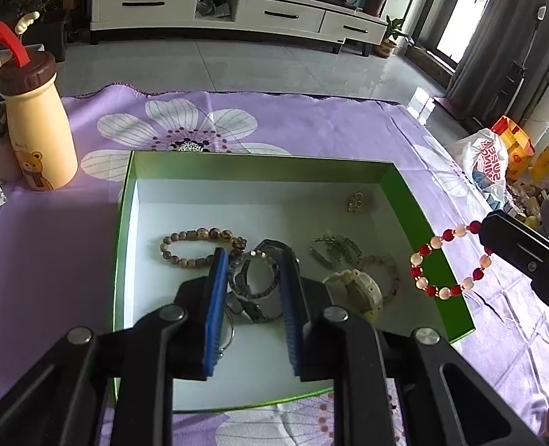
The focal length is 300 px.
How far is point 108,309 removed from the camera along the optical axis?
0.219 meters

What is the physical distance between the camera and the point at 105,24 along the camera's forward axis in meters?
1.185

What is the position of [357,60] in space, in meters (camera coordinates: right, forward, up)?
(0.647, 1.980, 1.190)

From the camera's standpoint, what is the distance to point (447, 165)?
19.92 inches

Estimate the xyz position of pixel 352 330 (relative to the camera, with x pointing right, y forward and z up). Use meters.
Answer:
(0.021, 0.078, -0.030)

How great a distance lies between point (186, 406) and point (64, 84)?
1443mm

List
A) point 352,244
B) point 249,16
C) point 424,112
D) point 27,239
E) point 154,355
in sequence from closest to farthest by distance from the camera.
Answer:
point 154,355, point 27,239, point 352,244, point 249,16, point 424,112

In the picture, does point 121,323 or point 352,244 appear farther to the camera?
point 352,244

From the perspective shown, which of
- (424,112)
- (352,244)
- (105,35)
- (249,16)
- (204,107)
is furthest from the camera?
(424,112)

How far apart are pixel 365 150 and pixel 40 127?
0.440 m

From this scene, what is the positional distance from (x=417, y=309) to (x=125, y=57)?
1646mm

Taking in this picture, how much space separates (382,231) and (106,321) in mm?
302

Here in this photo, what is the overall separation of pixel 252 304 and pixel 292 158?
0.139 m

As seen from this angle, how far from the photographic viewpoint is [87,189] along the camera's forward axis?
0.279 metres

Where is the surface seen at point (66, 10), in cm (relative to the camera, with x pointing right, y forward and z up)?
(-110.5, 102.4, 109.5)

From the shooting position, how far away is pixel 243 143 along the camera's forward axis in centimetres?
38.9

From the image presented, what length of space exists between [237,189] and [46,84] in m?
0.213

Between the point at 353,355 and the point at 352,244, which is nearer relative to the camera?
the point at 353,355

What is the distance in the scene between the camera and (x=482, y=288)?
1.120ft

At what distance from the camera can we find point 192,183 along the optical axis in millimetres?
281

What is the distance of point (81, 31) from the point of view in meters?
1.202

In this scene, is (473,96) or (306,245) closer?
(306,245)

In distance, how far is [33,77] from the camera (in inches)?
6.76
